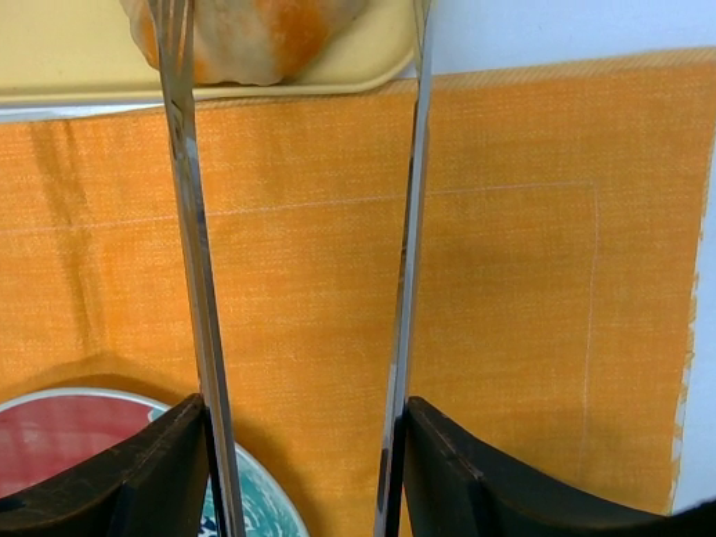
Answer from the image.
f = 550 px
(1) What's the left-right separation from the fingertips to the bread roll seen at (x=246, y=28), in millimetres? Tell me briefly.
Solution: 22 mm to the left, more or less.
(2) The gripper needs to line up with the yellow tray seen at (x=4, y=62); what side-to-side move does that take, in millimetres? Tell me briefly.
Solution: Something like 132 mm to the left.
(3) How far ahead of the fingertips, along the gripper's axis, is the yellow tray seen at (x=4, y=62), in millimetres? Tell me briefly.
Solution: Looks like 160 mm.
